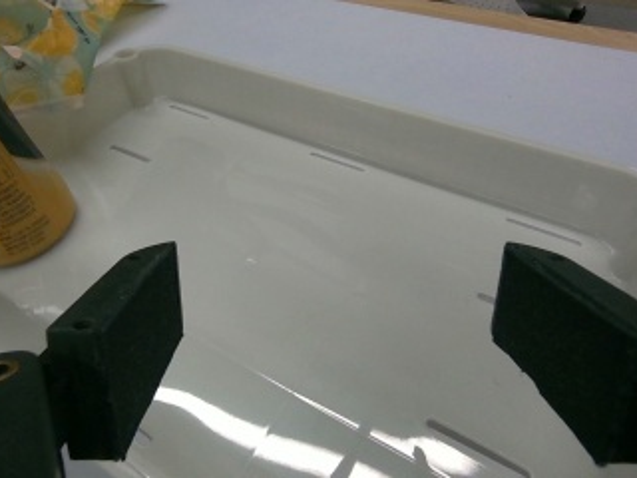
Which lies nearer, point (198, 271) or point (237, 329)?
point (237, 329)

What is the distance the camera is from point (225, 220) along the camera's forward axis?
22.5cm

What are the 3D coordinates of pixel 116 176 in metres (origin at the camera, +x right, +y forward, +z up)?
(-0.119, 0.249, 0.037)

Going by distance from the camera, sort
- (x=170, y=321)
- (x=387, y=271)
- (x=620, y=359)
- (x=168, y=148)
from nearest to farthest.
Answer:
(x=620, y=359), (x=170, y=321), (x=387, y=271), (x=168, y=148)

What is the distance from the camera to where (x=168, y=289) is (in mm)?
90

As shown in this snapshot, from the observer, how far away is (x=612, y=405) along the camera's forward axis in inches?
2.85

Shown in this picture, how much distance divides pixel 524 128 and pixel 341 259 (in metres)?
0.16

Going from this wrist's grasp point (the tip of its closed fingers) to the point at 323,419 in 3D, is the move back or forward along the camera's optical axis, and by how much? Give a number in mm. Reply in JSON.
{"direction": "forward", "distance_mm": 44}

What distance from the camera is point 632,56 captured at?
345 mm

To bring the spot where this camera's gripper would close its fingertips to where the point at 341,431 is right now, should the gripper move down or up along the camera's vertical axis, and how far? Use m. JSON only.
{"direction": "down", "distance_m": 0.062}

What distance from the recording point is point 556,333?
0.08 m

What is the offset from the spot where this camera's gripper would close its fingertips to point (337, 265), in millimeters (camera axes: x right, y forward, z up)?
(5, 91, -6)

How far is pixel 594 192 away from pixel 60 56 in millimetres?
281

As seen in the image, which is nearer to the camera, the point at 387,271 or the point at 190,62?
the point at 387,271

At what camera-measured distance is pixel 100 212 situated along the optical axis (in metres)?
0.23

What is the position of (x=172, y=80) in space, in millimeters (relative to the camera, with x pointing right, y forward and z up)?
(-101, 293, 109)

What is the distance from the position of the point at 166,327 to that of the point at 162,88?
0.26 m

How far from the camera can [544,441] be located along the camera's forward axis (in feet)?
0.50

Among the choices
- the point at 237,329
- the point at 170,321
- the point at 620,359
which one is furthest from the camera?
the point at 237,329

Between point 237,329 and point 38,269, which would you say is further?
point 38,269

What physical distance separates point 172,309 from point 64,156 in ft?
0.72

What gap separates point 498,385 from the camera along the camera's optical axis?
165 millimetres

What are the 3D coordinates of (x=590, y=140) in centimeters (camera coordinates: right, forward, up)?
(16.7, 27.2, 6.1)

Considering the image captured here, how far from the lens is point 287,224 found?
0.731ft

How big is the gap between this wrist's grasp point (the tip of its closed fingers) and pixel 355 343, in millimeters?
75

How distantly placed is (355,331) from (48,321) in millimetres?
133

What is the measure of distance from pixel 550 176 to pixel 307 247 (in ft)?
0.40
